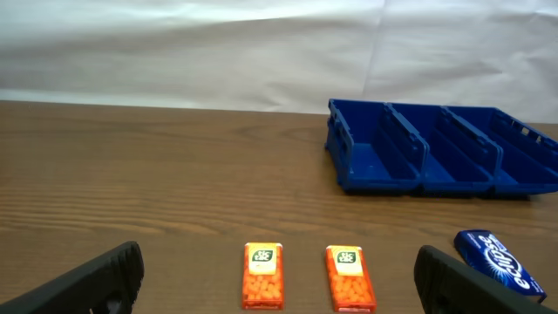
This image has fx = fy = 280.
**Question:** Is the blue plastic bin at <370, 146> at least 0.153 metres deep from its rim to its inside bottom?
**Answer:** No.

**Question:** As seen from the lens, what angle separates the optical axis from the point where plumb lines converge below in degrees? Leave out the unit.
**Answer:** 57

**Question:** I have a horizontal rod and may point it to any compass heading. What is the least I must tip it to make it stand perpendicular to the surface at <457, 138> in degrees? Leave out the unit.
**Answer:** 1

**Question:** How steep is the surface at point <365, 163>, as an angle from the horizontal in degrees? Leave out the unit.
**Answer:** 2

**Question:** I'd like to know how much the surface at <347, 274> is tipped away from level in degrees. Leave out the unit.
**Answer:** 3

